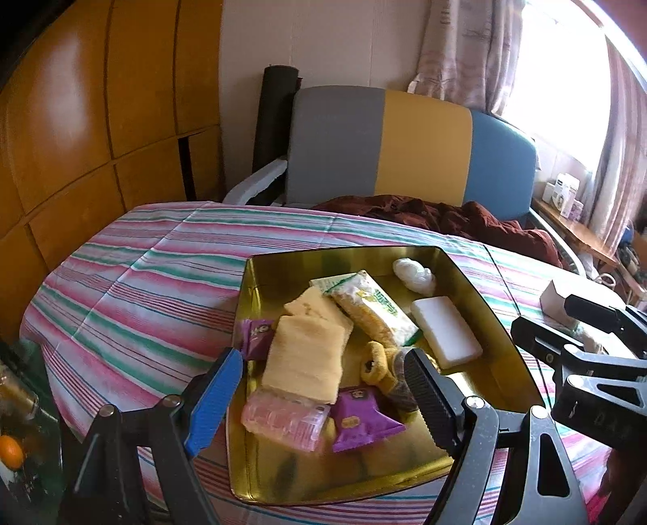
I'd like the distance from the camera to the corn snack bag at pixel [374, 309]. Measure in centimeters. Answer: The corn snack bag at pixel [374, 309] sits about 25.7 centimetres away.
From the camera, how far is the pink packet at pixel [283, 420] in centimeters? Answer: Estimated at 16.4 centimetres.
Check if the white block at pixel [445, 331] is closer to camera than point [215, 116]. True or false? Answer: True
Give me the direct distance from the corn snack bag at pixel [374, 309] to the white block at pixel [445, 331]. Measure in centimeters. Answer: That's roughly 9.1 centimetres.
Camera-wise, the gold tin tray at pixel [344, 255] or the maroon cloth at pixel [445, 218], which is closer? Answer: The gold tin tray is in front.
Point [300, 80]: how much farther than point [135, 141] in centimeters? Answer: About 28.6 centimetres further away.
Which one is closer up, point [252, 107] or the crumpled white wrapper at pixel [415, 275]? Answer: The crumpled white wrapper at pixel [415, 275] is nearer.
